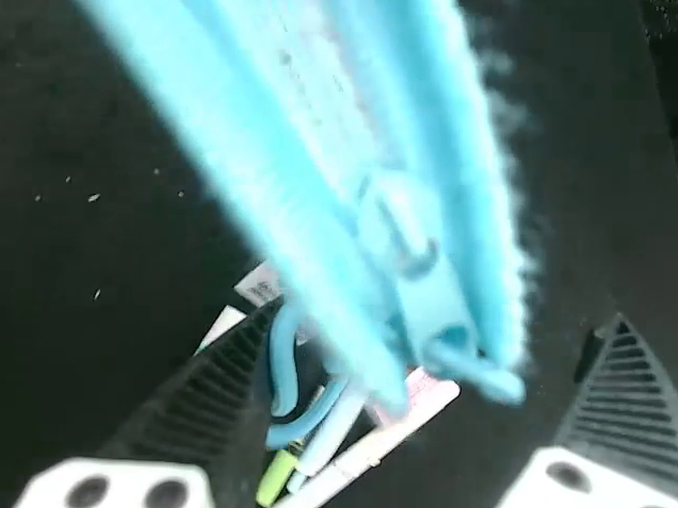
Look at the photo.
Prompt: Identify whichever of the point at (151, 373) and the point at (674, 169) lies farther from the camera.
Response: point at (674, 169)

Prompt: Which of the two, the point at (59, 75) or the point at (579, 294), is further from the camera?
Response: point at (579, 294)

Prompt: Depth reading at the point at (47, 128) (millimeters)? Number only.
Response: 201

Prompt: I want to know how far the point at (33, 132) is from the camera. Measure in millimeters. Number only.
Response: 199

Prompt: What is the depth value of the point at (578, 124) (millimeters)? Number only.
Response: 333

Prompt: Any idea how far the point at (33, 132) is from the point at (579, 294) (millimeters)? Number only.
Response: 322

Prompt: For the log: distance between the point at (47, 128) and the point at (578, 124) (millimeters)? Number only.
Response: 316

